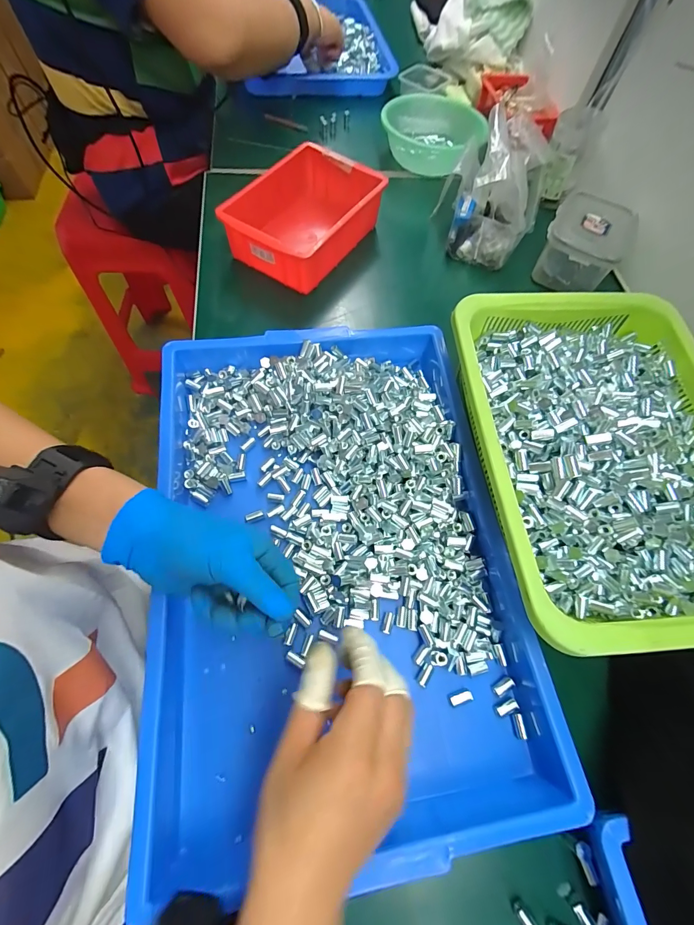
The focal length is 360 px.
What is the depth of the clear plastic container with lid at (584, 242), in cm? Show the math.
Edges: (594, 195), (558, 292)
True size ≈ 13.8 cm
Size in the image = √((594 − 558)² + (292 − 195)²) = 103 px
Distance from the camera = focal length × true size / size in the image = 360 × 13.8 / 103 = 48.2 cm
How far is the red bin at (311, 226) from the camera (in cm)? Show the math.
Edges: (247, 266), (352, 161)
True size ≈ 19.7 cm
Size in the image = √((352 − 247)² + (266 − 161)²) = 148 px
Distance from the camera = focal length × true size / size in the image = 360 × 19.7 / 148 = 47.9 cm
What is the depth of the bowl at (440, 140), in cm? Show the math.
Edges: (383, 128), (488, 128)
True size ≈ 17.2 cm
Size in the image = 488 − 383 = 105 px
Distance from the camera = focal length × true size / size in the image = 360 × 17.2 / 105 = 59.0 cm
